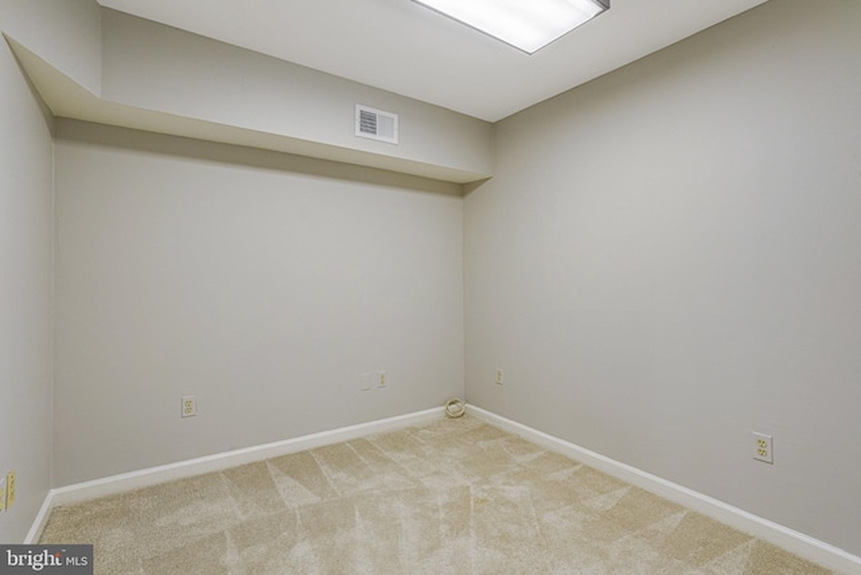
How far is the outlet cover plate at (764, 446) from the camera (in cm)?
202.3
